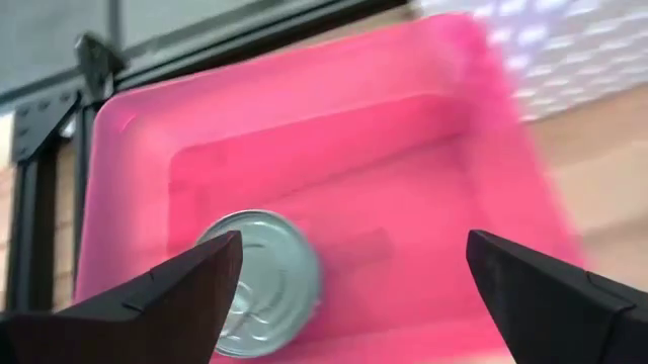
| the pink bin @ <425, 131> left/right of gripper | Right. |
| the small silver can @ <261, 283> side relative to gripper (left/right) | Left. |
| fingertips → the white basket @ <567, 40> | 5.6 in. |
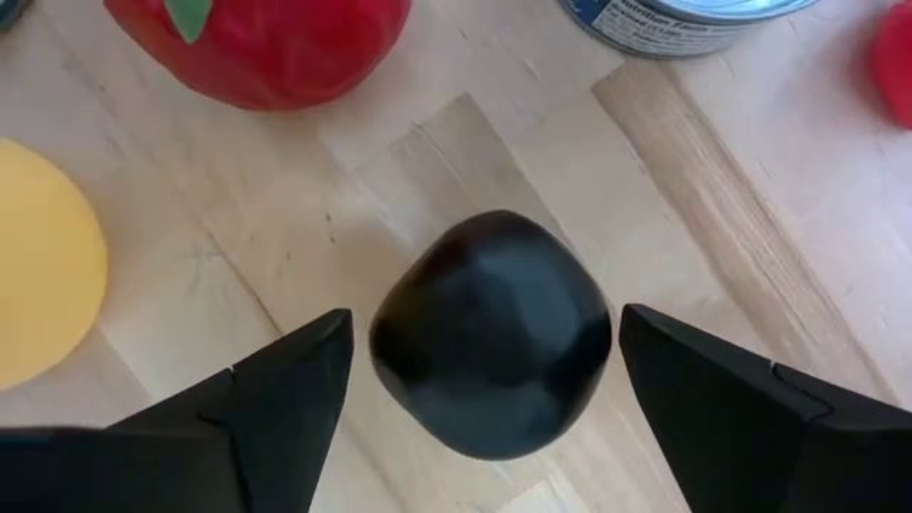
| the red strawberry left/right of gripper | Left. |
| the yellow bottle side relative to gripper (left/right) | Left. |
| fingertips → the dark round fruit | 0.7 in. |
